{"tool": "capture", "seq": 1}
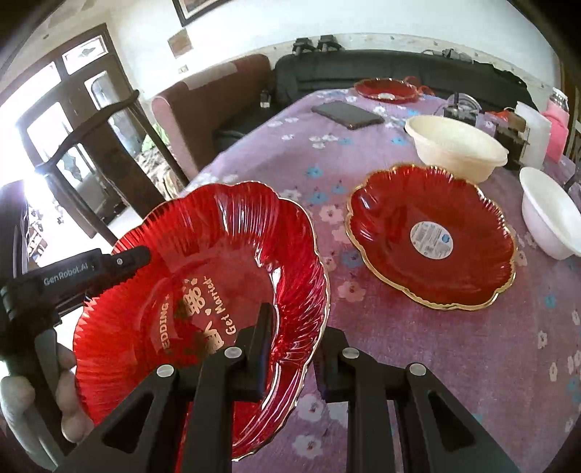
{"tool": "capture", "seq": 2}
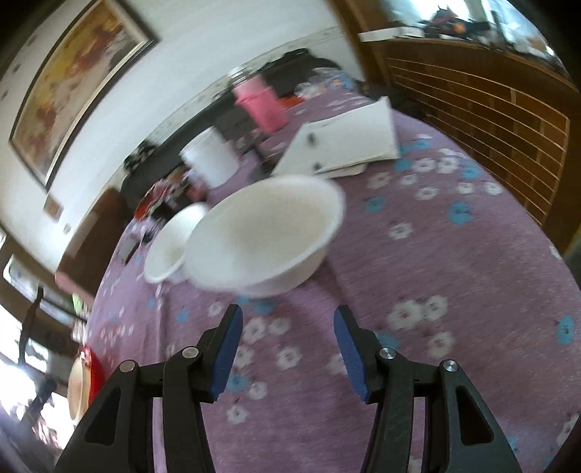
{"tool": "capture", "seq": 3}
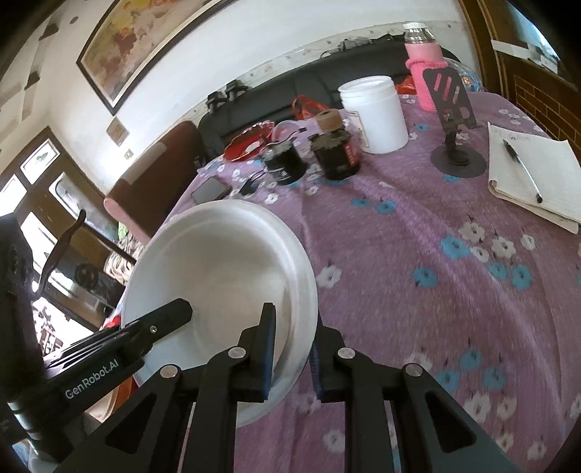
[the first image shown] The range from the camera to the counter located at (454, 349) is 0.112 m.
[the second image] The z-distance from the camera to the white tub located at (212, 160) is 0.389 m.
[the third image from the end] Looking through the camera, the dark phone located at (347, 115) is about 0.356 m away.
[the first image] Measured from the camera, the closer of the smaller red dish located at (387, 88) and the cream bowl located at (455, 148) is the cream bowl.
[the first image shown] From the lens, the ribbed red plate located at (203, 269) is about 0.181 m away.
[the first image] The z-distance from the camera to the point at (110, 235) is 0.499 m.
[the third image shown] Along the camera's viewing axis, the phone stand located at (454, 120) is 0.170 m out.
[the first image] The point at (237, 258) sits 0.177 m from the camera.
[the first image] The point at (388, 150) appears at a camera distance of 0.267 m.
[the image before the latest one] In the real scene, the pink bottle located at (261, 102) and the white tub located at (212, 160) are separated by 0.179 m, point to point.
